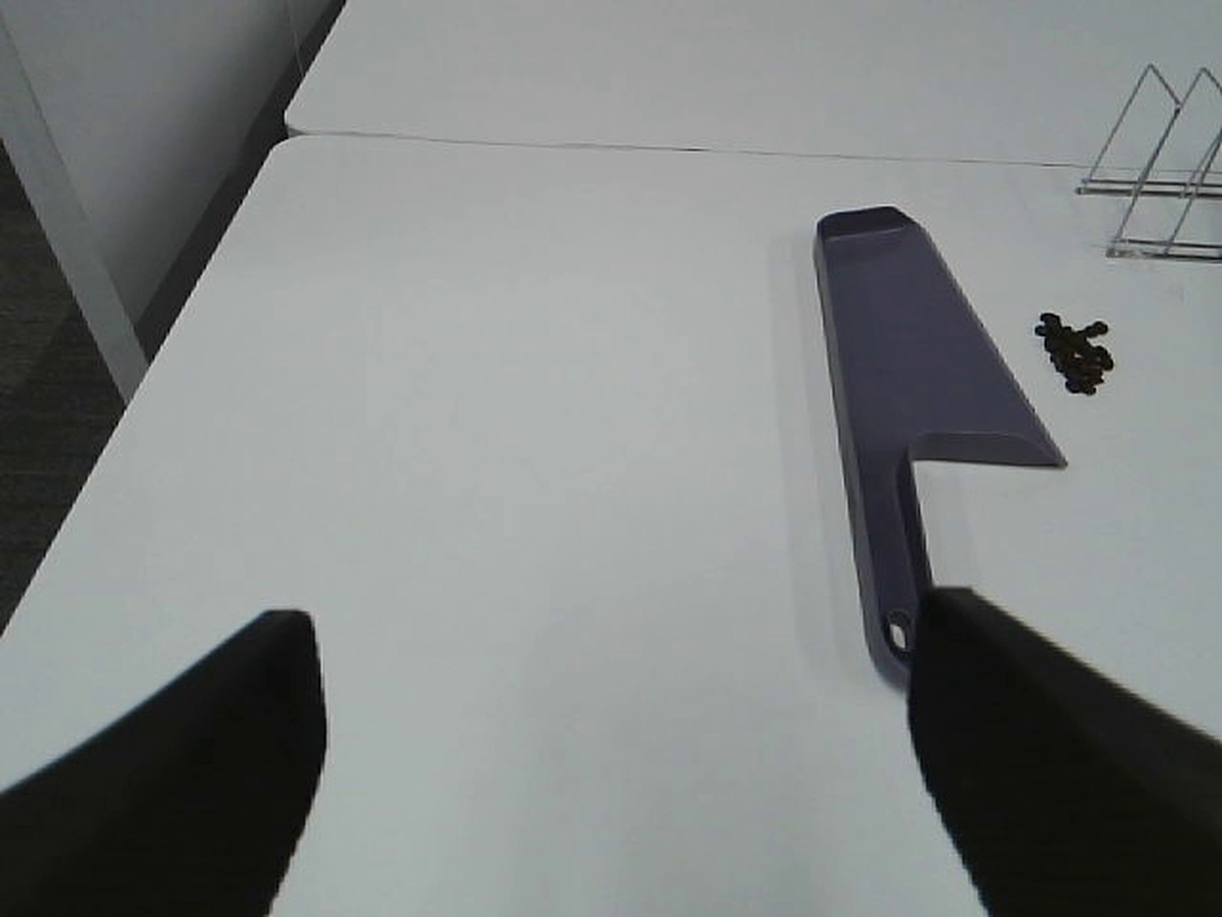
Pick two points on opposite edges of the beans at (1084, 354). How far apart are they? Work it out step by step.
Physical size: about 3.7 cm
Edges: (1047, 354), (1110, 354)
Size in pixels = 1110 - 1047 = 63 px
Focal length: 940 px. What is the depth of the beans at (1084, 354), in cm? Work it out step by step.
Depth = focal length * physical size / size in pixels = 940 * 3.7 / 63 = 55.2 cm
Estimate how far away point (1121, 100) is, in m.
0.774
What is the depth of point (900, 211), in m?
0.656
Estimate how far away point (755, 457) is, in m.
0.502
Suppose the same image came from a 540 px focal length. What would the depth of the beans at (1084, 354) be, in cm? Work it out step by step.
Depth = focal length * physical size / size in pixels = 540 * 3.7 / 63 = 31.7 cm
